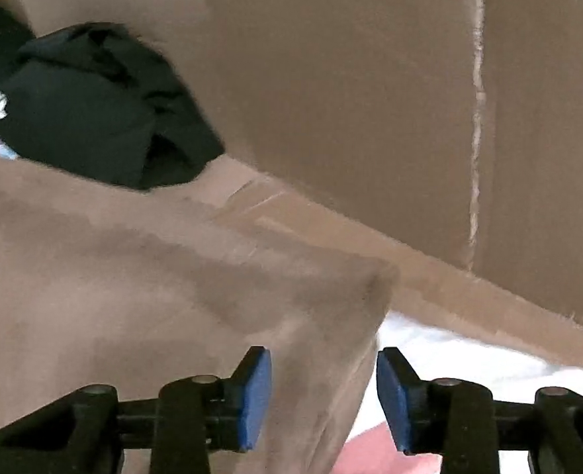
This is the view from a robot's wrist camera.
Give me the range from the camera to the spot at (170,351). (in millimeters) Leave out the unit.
294
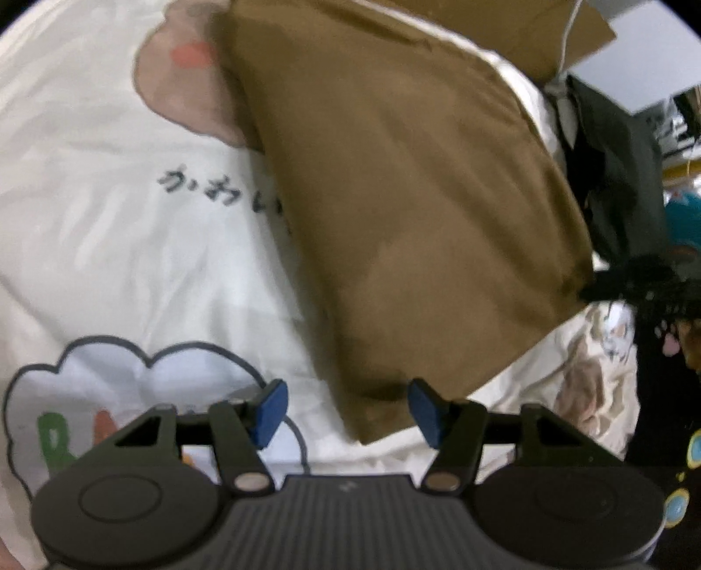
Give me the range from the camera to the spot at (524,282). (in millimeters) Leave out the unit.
213
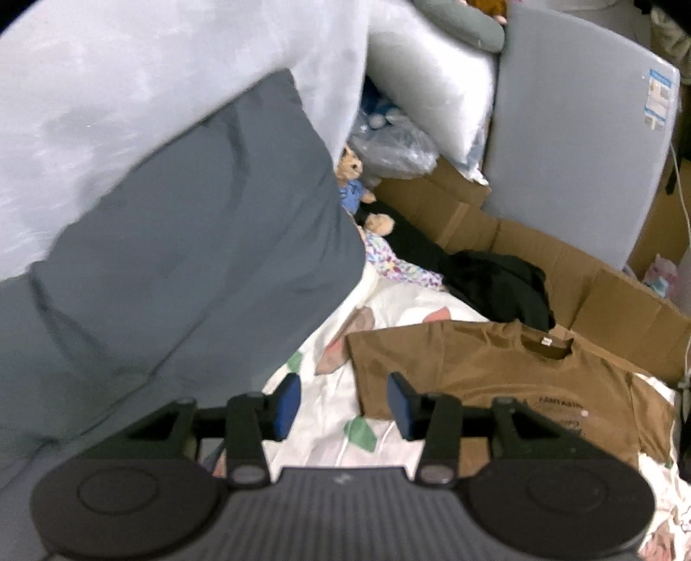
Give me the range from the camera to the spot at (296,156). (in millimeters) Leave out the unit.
459
